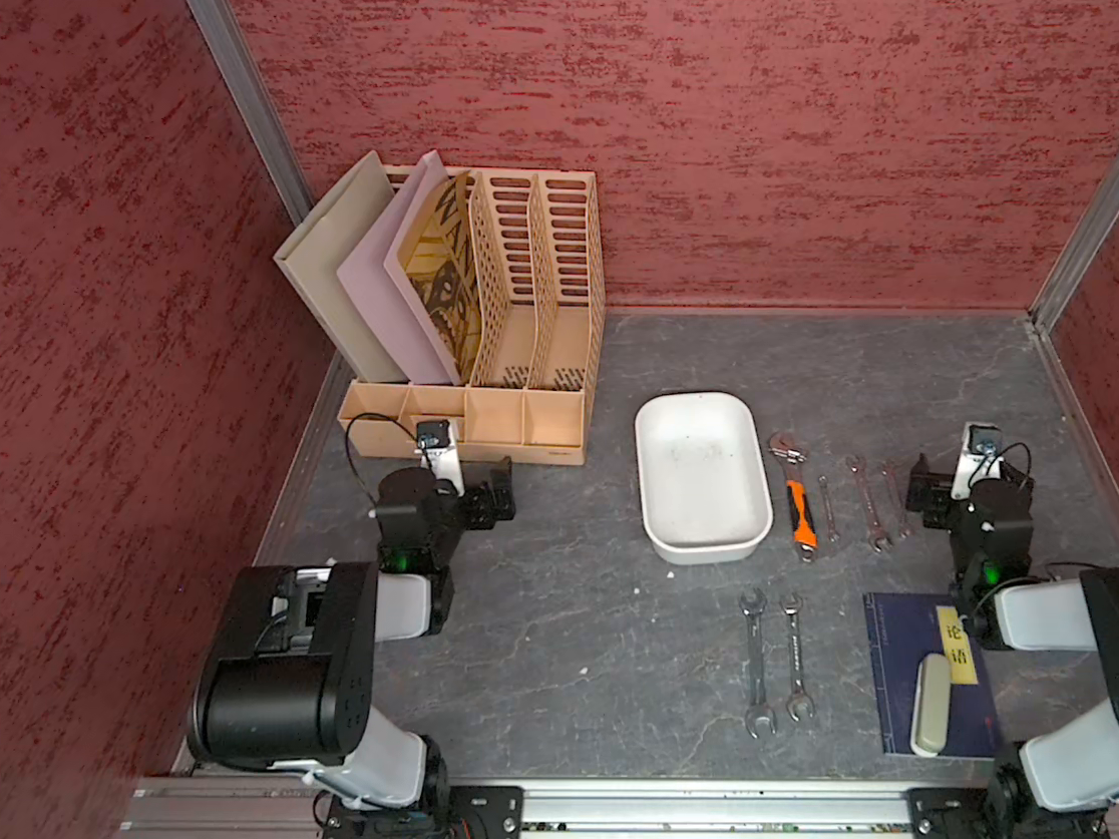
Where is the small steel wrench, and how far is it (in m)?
(854, 468), 1.038 m
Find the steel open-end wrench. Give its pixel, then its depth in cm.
(752, 603), 91.3 cm
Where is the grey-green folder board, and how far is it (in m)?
(312, 261), 0.890 m
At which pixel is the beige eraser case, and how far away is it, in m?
(930, 733), 0.776 m
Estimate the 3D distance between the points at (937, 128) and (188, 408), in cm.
102.2
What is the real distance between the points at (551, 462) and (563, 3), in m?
0.591
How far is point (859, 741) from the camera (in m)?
0.815
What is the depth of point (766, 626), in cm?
89.6
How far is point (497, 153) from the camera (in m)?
1.034
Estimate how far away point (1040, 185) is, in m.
1.079
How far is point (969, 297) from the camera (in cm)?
125.4
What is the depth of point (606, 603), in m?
0.913
